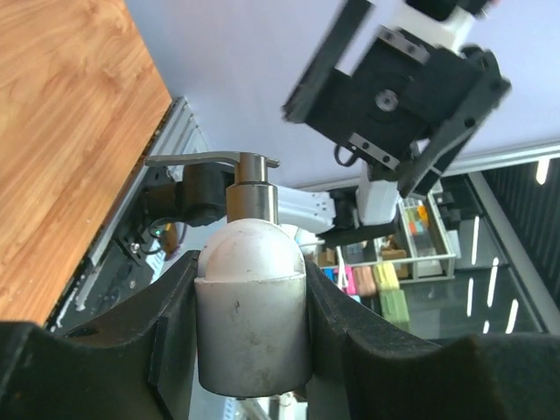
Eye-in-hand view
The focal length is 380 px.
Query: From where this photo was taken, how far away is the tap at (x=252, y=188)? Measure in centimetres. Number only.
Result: 13.5
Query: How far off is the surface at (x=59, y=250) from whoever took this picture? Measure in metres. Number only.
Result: 0.402
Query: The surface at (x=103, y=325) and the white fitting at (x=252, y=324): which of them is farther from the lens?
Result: white fitting at (x=252, y=324)
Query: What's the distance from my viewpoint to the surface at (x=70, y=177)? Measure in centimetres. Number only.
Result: 43.5
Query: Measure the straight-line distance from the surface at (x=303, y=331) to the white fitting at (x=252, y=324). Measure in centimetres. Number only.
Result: 1.7
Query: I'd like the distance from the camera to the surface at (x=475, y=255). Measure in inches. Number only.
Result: 173.9
